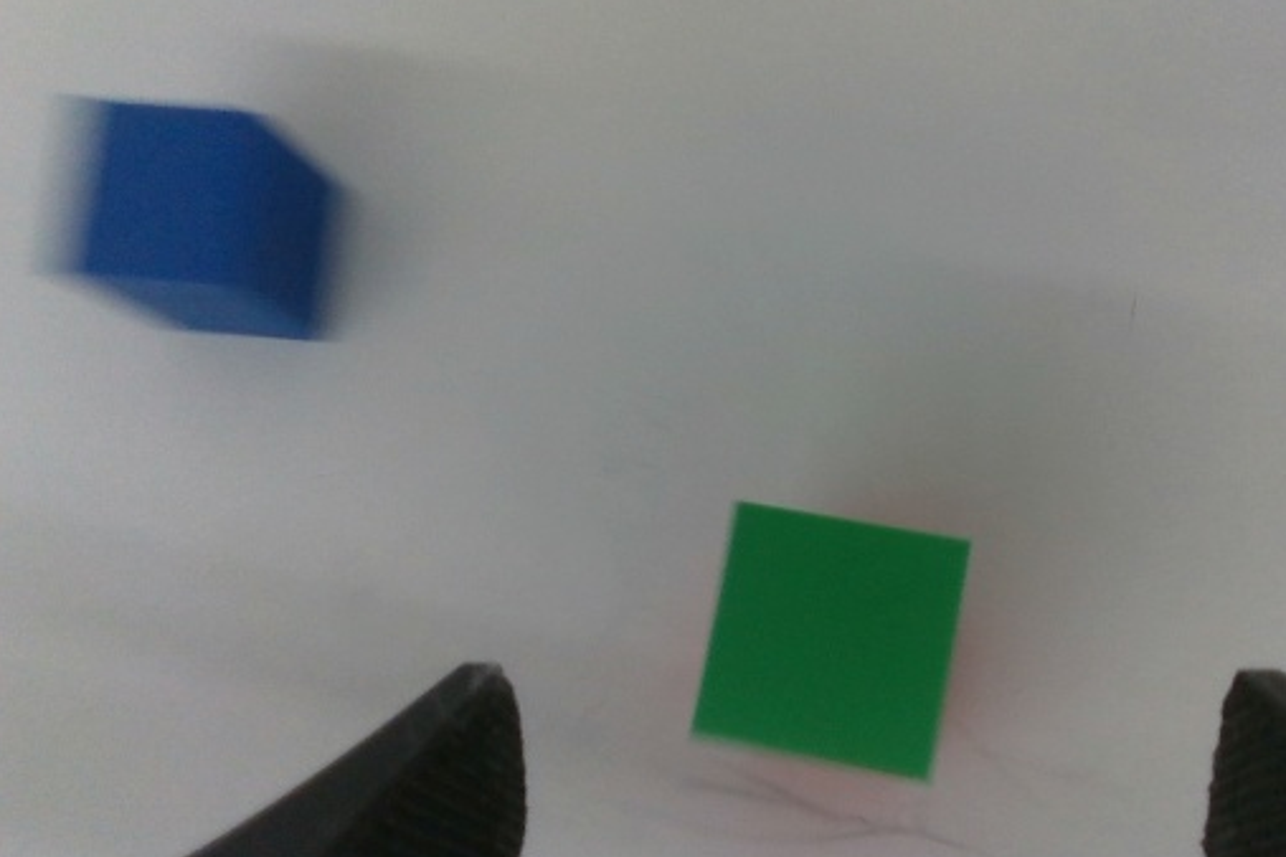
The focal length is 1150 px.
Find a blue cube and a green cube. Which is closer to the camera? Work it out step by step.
Blue cube: pixel (201, 221), depth: about 31.6 cm
Green cube: pixel (830, 640), depth: about 23.8 cm
Comparison: 23.8 < 31.6
Closer: green cube
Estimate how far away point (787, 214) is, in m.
0.365
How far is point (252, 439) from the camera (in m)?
0.362
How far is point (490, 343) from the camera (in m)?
0.362
